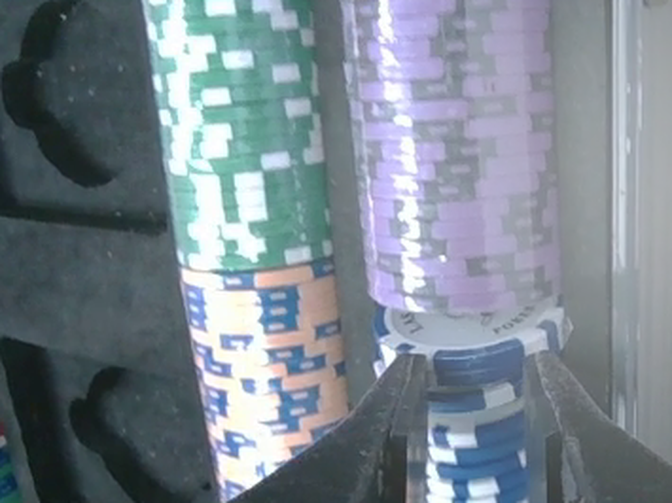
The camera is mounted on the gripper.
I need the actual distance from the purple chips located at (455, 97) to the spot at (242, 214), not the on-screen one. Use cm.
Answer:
5.6
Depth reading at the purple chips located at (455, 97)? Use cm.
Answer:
13.4
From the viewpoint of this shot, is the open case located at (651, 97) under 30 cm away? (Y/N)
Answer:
Y
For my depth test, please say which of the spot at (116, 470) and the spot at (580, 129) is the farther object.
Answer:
spot at (116, 470)
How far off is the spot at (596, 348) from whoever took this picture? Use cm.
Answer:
14.4
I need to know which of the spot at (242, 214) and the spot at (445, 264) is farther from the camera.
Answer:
spot at (242, 214)
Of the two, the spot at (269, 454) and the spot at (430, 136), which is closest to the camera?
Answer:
spot at (430, 136)
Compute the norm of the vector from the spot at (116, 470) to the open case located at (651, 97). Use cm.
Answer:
22.1
